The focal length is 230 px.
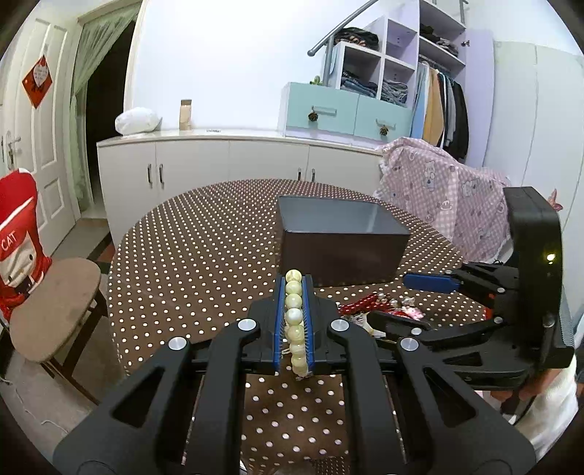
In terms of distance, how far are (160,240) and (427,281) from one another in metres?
0.325

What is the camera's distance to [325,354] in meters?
0.066

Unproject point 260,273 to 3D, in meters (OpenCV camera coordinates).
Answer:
(-0.037, 0.053, 0.244)

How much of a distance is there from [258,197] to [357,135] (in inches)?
35.79

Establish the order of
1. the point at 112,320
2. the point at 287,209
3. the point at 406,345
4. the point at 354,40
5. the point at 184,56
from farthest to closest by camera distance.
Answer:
the point at 184,56 → the point at 354,40 → the point at 287,209 → the point at 112,320 → the point at 406,345

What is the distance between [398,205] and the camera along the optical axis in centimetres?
108.1

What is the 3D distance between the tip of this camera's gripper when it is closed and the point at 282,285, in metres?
0.022

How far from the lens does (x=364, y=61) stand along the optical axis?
42.32 inches

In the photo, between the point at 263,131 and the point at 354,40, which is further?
the point at 263,131

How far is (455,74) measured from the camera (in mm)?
1059

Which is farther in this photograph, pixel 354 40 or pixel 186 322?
pixel 354 40

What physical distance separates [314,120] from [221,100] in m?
0.663

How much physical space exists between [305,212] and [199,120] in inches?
54.29

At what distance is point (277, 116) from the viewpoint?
1.339 meters

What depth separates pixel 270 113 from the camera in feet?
4.351

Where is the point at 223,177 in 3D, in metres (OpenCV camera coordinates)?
(-0.331, -0.231, 1.022)

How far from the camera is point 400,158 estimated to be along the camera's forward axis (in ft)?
3.429

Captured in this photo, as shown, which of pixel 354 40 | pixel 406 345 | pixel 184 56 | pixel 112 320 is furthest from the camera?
pixel 184 56

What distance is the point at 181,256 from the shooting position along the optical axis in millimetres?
251

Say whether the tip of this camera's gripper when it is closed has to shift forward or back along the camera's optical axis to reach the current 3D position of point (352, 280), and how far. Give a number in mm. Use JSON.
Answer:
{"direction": "forward", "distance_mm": 108}

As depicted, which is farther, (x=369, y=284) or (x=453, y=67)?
(x=453, y=67)

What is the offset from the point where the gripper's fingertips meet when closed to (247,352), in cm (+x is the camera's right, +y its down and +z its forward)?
(-1.5, 0.8, -6.3)

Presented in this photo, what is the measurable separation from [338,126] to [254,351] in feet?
3.917

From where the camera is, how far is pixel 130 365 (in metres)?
0.115

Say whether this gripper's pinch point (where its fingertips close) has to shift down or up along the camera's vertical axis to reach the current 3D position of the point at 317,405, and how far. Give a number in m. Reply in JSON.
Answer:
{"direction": "down", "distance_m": 0.089}

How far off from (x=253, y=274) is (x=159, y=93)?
154.6 centimetres

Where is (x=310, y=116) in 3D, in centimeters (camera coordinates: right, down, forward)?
(8.4, -54.3, 102.2)
